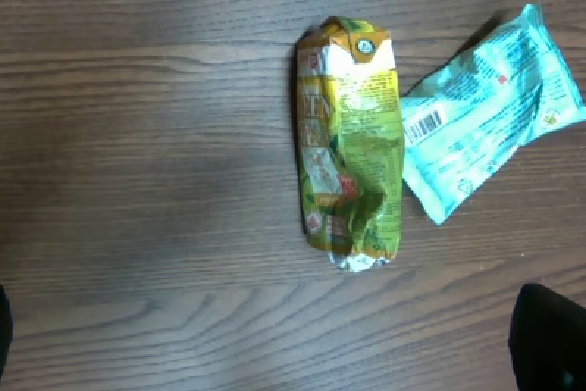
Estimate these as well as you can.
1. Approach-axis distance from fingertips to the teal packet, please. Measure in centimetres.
20.7
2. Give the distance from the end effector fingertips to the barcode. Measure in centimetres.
23.1
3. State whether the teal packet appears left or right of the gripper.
right
